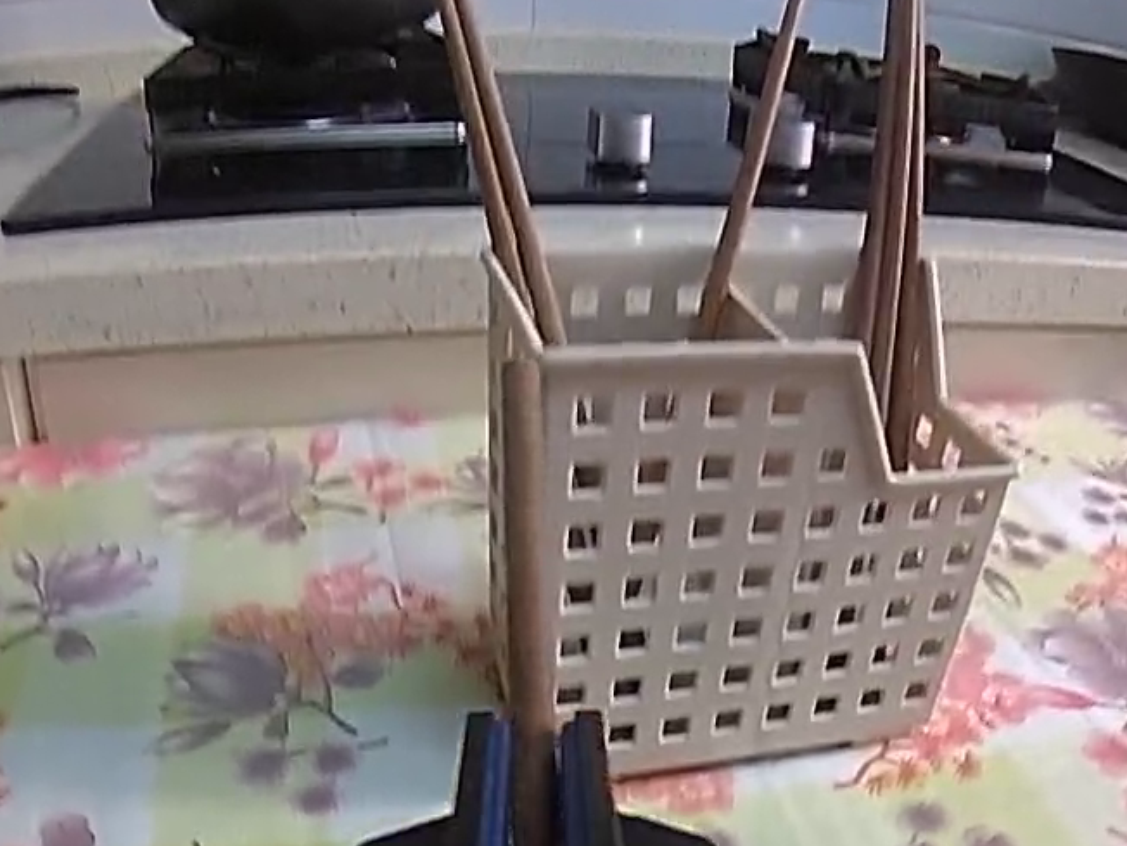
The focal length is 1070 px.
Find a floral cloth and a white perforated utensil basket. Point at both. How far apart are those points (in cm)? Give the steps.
Floral cloth: at (44, 734), depth ≈ 32.8 cm
White perforated utensil basket: at (745, 576), depth ≈ 29.2 cm
Difference in the image plane ≈ 23.2 cm
Depth difference = 32.8 - 29.2 = 3.6 cm
Straight-line distance = √(difference in the image plane² + depth difference²) = √(23.2² + 3.6²) = 23.5 cm
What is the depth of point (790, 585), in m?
0.29
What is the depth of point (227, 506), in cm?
46.0
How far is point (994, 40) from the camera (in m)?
1.07
